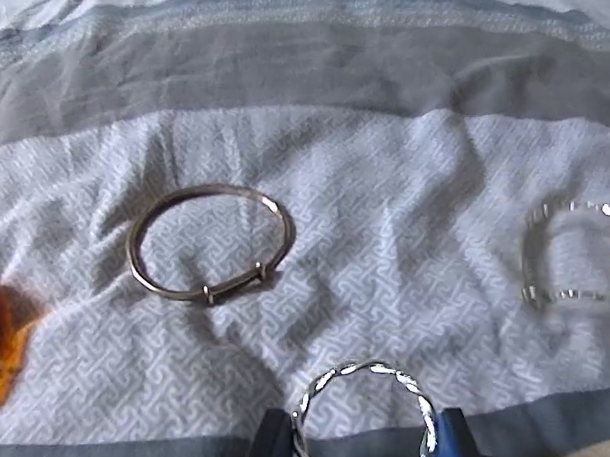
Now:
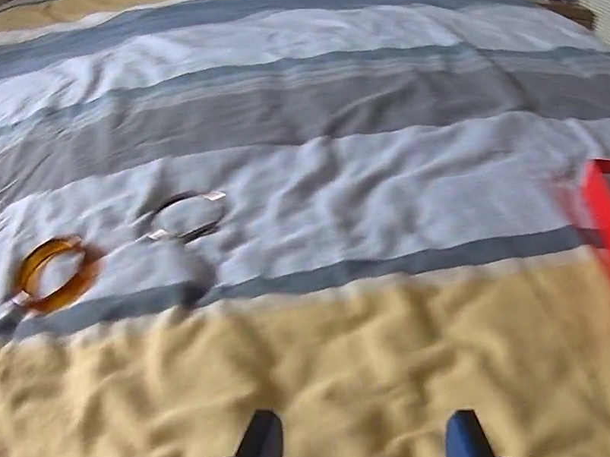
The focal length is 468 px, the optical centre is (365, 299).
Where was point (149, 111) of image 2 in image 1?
[147, 34]
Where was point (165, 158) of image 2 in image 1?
[165, 112]
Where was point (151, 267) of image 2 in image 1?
[133, 375]
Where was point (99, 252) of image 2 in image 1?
[27, 308]
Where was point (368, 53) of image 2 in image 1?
[465, 0]
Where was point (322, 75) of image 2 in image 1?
[412, 16]
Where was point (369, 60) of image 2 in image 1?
[471, 9]
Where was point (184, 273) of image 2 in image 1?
[208, 404]
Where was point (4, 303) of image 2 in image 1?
out of view
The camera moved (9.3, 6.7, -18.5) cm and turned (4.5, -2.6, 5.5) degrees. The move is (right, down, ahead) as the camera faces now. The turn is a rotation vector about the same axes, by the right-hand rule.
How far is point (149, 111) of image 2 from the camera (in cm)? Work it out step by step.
In image 1: (147, 34)
Lens distortion: too large to triangulate
Estimated depth ~ 50.9 cm
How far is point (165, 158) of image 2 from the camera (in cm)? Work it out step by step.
In image 1: (165, 112)
Lens distortion: too large to triangulate
Estimated depth ~ 42.6 cm
